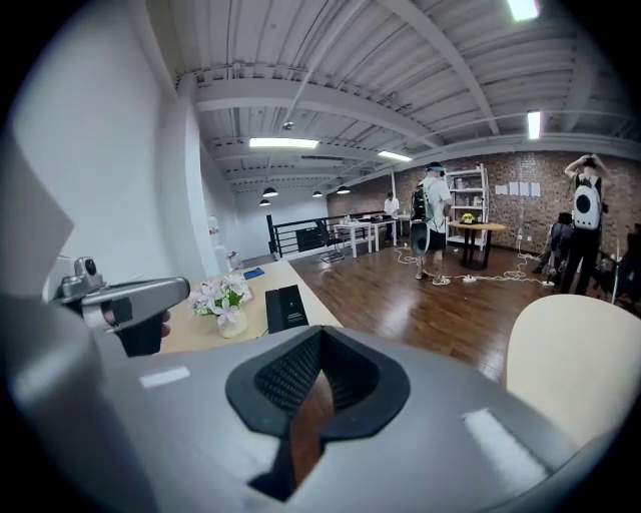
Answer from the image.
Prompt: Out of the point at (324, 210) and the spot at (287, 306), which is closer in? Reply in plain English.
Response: The spot at (287, 306), I think.

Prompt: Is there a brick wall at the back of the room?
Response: Yes, there is.

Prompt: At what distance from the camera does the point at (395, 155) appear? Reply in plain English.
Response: Roughly 3.18 m from the viewpoint.

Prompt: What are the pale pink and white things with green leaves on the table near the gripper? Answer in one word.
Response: Flowers

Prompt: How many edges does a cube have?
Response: Twelve edges

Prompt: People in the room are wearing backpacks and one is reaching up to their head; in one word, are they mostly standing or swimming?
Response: Standing

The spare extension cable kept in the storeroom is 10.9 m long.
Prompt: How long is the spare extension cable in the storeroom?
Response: The spare extension cable is 10.9 m long.

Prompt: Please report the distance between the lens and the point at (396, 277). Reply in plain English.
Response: Maybe 2.24 m.

